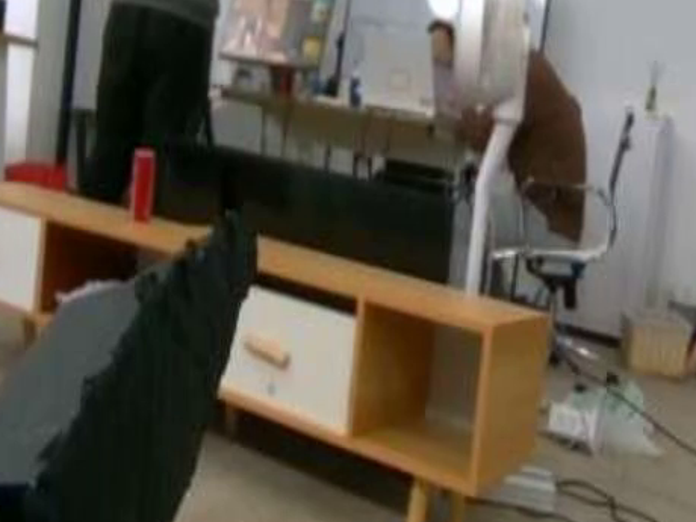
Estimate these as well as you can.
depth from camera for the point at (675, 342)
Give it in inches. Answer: 127.1 in
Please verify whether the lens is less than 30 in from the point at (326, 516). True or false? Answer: false
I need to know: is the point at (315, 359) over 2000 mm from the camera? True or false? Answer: false
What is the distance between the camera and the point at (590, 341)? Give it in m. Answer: 3.816 m
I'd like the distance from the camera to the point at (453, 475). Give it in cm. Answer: 137.5 cm
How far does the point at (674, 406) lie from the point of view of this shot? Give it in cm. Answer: 281.2 cm
